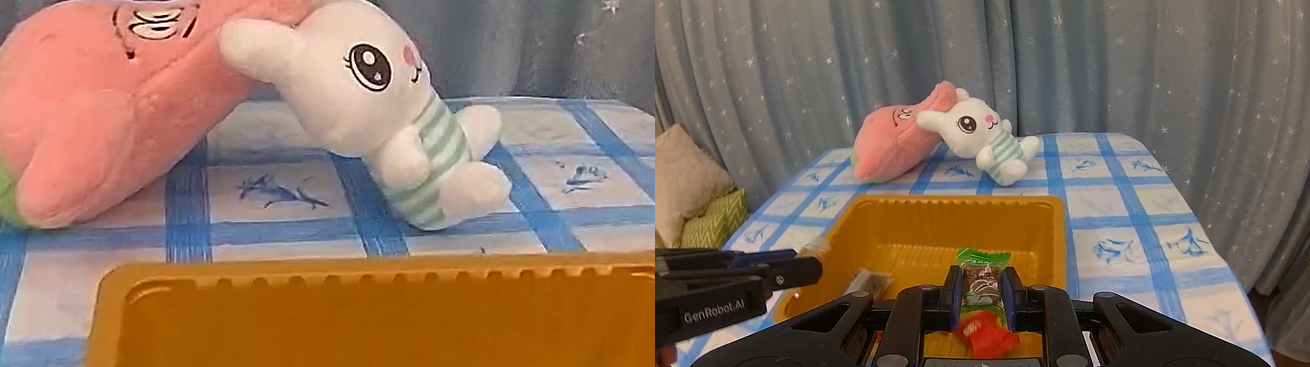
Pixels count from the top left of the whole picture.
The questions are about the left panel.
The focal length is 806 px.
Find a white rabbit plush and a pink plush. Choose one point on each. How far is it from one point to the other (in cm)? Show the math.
White rabbit plush: pixel (389, 105), depth ≈ 44.7 cm
Pink plush: pixel (119, 105), depth ≈ 41.6 cm
Difference across the image ≈ 14.8 cm
Depth difference = 44.7 − 41.6 = 3.1 cm
Distance = √(difference across the image² + depth difference²) = √(14.8² + 3.1²) = 15.1 cm
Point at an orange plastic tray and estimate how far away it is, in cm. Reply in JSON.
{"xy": [399, 320], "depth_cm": 35.4}
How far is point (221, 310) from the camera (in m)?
0.334
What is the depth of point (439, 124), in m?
0.483
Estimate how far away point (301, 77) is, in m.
0.427
